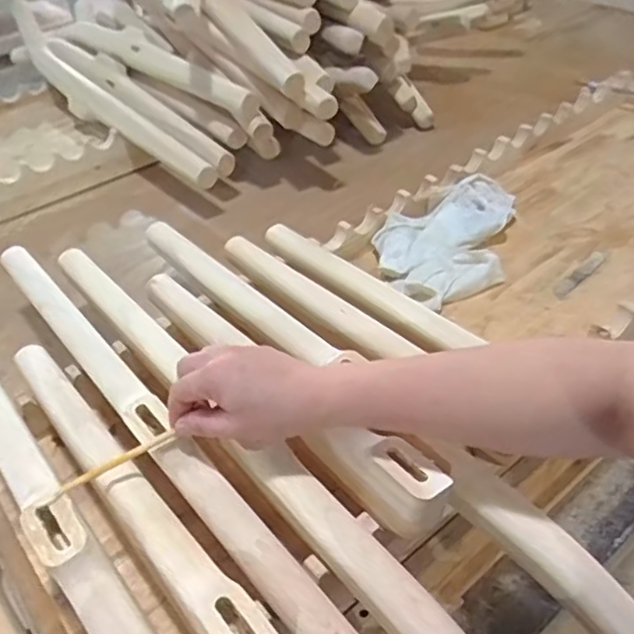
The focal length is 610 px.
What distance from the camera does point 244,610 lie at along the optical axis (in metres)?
0.370

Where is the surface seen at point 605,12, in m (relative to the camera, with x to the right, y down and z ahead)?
(0.631, -0.658, 1.328)

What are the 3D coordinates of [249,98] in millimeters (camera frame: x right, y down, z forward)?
(-89, -303, 899)

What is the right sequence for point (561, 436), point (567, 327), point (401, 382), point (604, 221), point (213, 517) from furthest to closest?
point (604, 221)
point (567, 327)
point (213, 517)
point (401, 382)
point (561, 436)

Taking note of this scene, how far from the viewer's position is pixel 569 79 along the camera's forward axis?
1151 millimetres

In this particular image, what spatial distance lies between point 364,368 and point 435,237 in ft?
1.279

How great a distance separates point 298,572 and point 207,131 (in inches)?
29.11

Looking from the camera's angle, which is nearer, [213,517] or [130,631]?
[130,631]

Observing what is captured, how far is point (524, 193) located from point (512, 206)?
5.5 cm

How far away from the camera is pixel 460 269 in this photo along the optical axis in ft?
2.378

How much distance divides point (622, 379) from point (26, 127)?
3.915 feet

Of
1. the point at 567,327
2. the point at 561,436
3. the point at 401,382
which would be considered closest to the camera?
the point at 561,436

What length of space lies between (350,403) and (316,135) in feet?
1.939

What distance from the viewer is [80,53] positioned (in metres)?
1.211

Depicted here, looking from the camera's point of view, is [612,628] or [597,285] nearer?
[612,628]

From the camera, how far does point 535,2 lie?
141.6 cm

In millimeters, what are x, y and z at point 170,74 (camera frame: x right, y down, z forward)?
(-230, -389, 1055)

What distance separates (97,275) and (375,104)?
0.597 metres

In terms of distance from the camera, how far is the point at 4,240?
0.971 meters

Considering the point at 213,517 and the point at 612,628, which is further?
the point at 213,517

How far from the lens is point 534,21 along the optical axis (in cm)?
136.5

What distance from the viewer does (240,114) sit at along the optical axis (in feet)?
3.039

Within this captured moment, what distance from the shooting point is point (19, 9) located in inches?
51.84
